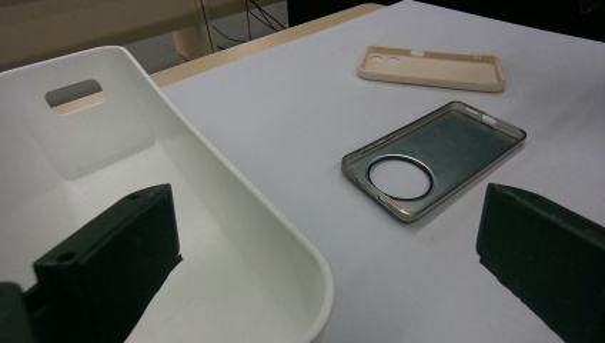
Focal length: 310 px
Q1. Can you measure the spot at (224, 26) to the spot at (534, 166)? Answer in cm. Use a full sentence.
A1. The direct distance between the spot at (224, 26) and the spot at (534, 166) works out to 223.9 cm.

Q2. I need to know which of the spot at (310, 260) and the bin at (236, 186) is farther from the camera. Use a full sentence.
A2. Checking the spot at (310, 260) against the bin at (236, 186), the farther from the camera turns out to be the bin at (236, 186).

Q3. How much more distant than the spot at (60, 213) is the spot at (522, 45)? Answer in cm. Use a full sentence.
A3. Along the optical axis, the spot at (522, 45) is offset behind the spot at (60, 213) by 19.2 cm.

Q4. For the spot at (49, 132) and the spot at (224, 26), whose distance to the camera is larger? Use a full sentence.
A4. Between the spot at (49, 132) and the spot at (224, 26), the object deeper in the scene is the spot at (224, 26).

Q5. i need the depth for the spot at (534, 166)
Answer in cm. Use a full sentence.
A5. From the viewpoint of this photo, the spot at (534, 166) is 27.1 cm away.

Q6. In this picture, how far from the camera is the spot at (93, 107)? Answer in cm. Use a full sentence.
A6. The camera sees the spot at (93, 107) at a depth of 26.5 cm.

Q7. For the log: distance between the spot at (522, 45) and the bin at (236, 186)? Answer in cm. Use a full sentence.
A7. The direct distance between the spot at (522, 45) and the bin at (236, 186) works out to 48.9 cm.

